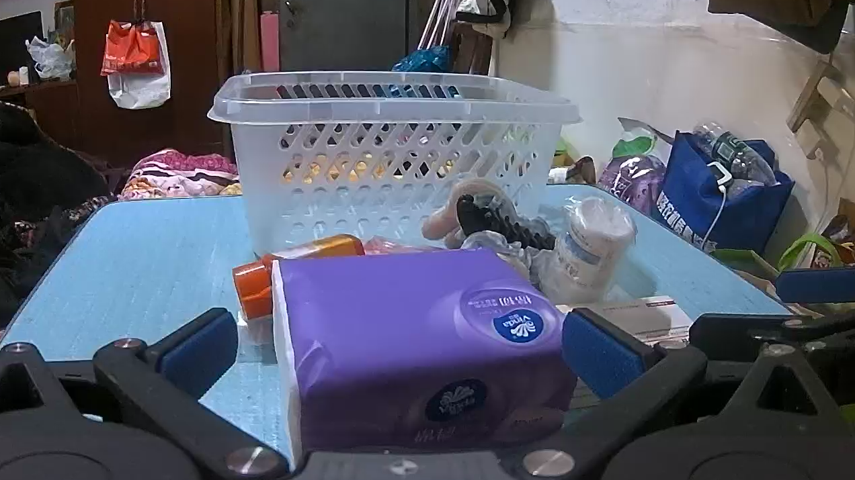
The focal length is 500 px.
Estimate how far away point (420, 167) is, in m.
0.37
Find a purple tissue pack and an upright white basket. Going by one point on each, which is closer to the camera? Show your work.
Purple tissue pack: at (419, 333), depth: about 19.3 cm
Upright white basket: at (392, 151), depth: about 36.2 cm
Depths: 19.3 < 36.2
Closer to the camera: purple tissue pack
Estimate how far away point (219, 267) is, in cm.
37.8
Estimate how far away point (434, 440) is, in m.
0.19
